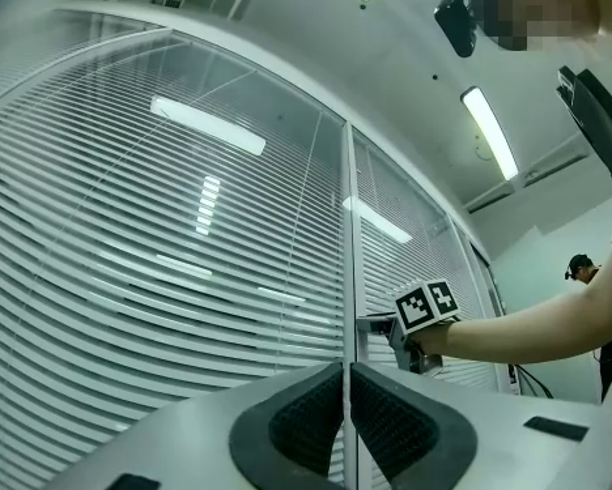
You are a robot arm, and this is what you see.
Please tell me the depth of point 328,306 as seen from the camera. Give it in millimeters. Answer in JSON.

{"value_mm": 428}

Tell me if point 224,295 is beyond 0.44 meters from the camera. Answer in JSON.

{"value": false}

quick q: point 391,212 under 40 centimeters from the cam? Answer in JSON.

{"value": false}

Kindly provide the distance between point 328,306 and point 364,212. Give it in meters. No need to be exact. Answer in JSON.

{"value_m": 0.41}

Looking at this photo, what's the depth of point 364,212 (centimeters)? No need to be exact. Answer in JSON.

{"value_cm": 70}

